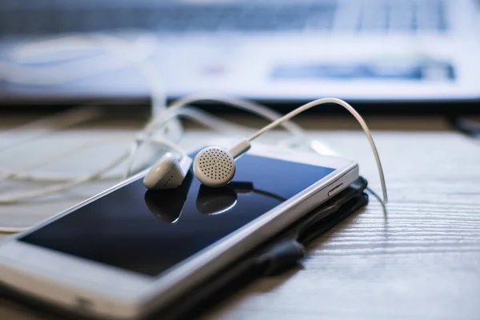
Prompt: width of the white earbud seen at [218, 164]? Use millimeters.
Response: Around 15 mm, I'd say.

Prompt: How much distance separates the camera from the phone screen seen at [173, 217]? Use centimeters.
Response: Somewhere near 31 cm.

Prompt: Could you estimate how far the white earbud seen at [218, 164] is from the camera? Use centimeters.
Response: Around 33 cm.

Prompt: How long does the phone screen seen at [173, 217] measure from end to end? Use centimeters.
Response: 11 cm.

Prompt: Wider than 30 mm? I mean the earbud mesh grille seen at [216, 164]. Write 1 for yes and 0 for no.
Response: 0

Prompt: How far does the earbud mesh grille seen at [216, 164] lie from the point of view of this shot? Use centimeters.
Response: Looks like 33 cm.

